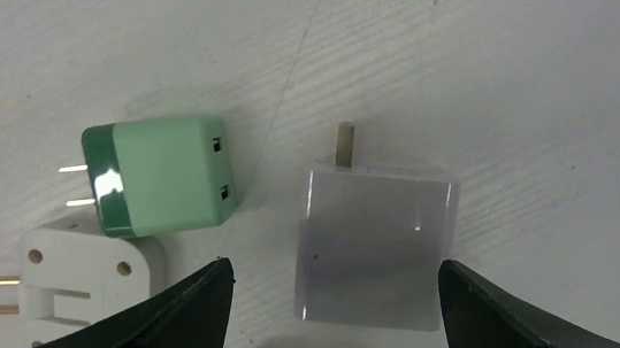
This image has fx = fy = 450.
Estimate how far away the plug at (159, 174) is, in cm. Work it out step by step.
Actual size: about 4.8 cm
Endpoints: (90, 185), (229, 165)
Apparent size = sqrt((229 - 90)^2 + (185 - 165)^2) = 140 px
Distance from the camera = focal length * actual size / apparent size = 450 * 4.8 / 140 = 15.4 cm
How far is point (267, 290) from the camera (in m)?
0.191
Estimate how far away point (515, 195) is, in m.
0.178
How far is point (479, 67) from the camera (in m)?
0.168
